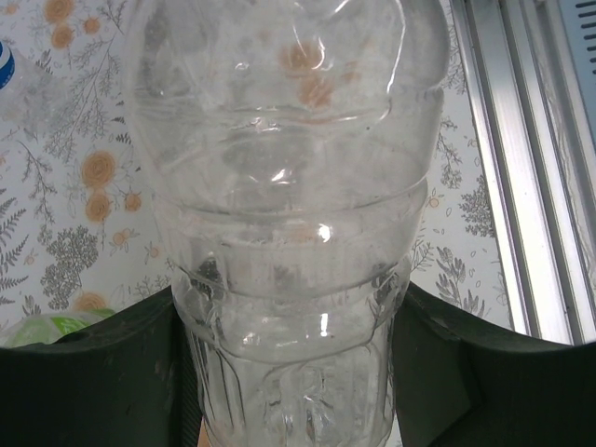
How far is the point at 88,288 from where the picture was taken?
35.9cm

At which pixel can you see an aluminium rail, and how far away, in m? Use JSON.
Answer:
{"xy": [521, 178], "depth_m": 0.307}

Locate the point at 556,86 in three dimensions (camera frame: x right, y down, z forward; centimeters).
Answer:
(22.8, -12.0, 31.5)

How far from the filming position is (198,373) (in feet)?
0.373

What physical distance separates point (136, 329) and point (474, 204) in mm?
299

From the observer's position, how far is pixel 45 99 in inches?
15.56

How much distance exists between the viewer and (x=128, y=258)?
356 millimetres

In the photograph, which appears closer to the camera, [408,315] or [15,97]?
[408,315]

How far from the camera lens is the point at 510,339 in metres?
0.073

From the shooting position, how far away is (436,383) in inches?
3.06

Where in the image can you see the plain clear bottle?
(280,158)

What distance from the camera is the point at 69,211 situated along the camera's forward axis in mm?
377

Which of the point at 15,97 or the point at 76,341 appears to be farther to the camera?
the point at 15,97

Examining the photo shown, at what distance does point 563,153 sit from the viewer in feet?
1.000

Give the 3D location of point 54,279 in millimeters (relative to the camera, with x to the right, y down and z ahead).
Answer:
(-244, 56, 367)

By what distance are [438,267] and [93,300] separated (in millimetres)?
324

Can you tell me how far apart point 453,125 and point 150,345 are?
32.1 cm

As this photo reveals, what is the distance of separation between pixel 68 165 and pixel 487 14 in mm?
445
